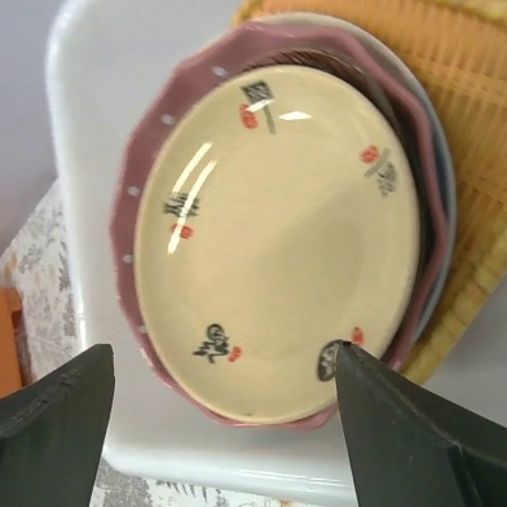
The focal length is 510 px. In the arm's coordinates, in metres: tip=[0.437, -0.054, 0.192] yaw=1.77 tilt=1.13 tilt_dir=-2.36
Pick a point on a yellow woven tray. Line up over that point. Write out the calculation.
Yellow woven tray: at (492, 64)
Where the gripper would land: (418, 332)
Offset right in the picture ≈ 0.030 m
Offset up in the picture ≈ 0.108 m
Picture right, in the arm's axes = (cos(yaw), sin(yaw)) = (cos(1.77), sin(1.77)) = (-0.198, 0.980)
Picture up, in the arm's axes = (-sin(yaw), cos(yaw)) = (-0.980, -0.198)
Move = offset right · picture right + offset up · picture up = 0.030 · (-0.198, 0.980) + 0.108 · (-0.980, -0.198) = (-0.112, 0.008) m
New position = tip + move = (0.437, -0.054) + (-0.112, 0.008) = (0.325, -0.046) m
Length of the move = √((-0.112)² + 0.008²) = 0.112 m
Already lined up (within 0.02 m)? 0.112 ≥ 0.02, so no
